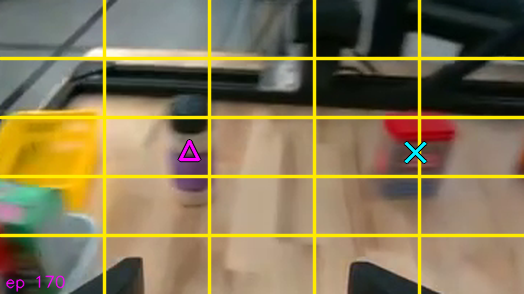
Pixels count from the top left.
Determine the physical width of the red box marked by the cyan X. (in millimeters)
65
